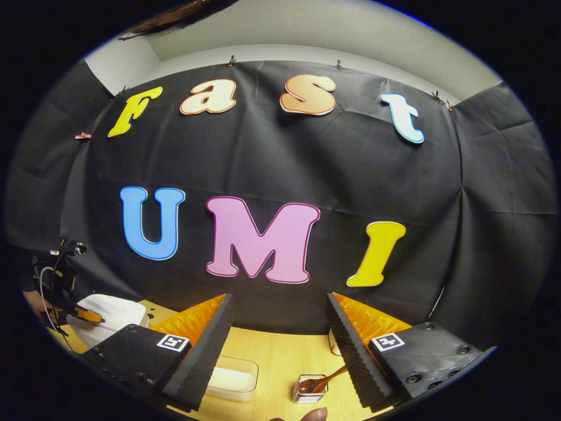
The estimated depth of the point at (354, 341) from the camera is 3 in.
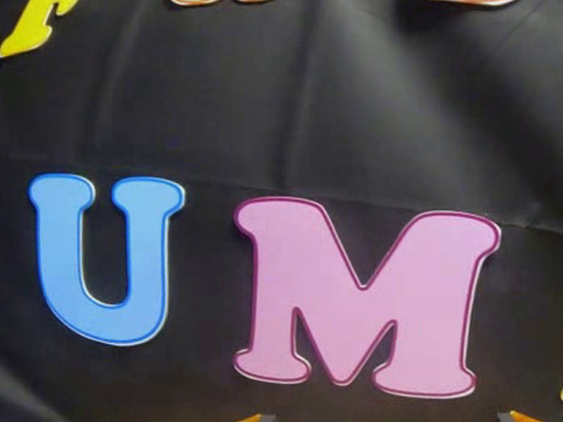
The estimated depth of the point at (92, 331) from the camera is 27 in.
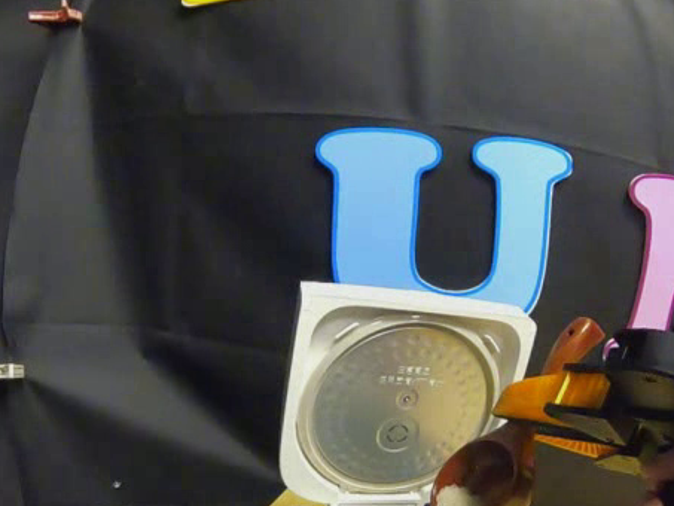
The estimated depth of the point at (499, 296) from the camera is 24 in.
